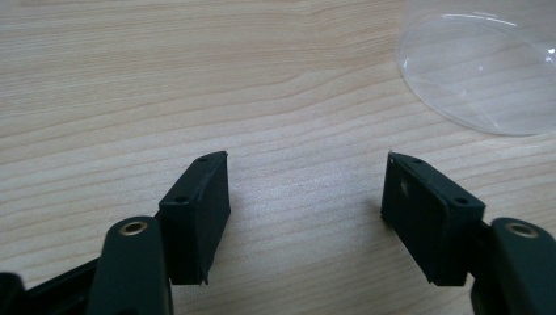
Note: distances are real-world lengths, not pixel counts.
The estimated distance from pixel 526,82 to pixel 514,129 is 3.5 centimeters.
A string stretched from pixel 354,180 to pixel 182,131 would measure 7.6 centimeters.
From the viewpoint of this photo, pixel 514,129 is 12.7 centimeters away.
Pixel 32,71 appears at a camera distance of 14.4 centimeters.
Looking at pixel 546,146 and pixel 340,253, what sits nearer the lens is pixel 340,253.
